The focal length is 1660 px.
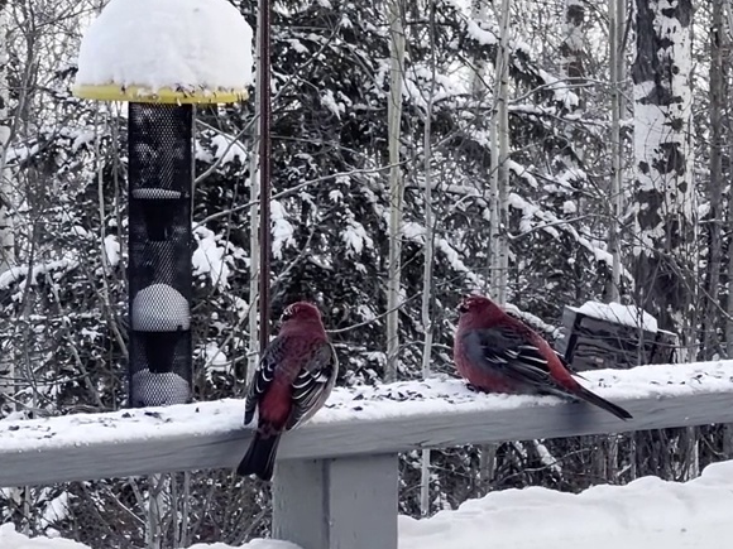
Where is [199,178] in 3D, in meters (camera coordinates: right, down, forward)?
(-1.06, -0.61, 10.74)

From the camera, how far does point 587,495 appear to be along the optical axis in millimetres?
2551

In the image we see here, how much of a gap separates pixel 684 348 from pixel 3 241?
5464 mm

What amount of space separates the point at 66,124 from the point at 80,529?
9.63 feet

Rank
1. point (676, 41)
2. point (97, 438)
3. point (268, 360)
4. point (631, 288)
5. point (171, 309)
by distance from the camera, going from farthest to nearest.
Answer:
1. point (631, 288)
2. point (676, 41)
3. point (171, 309)
4. point (268, 360)
5. point (97, 438)

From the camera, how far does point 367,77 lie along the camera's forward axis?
1236 cm

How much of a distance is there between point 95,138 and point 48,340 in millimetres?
2012

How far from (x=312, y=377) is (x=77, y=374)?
9.62m

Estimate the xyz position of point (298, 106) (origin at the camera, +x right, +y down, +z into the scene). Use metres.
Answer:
(-0.48, -1.20, 11.99)

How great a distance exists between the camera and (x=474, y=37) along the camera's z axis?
13.2 metres

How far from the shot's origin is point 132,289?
4656mm

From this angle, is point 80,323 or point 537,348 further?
point 80,323

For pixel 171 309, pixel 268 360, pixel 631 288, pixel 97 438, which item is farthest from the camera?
pixel 631 288

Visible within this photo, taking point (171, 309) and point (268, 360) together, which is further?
point (171, 309)

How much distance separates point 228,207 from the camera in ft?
38.5

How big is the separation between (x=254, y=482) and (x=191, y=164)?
21.9ft

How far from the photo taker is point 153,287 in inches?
181

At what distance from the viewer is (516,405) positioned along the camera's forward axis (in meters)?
2.46

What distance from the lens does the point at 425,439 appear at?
232cm

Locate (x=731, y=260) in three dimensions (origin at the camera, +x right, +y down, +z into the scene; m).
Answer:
(2.84, -0.11, 12.79)

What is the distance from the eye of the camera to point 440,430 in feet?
7.63

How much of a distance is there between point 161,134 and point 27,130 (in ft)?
35.4

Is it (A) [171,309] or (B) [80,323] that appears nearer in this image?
(A) [171,309]
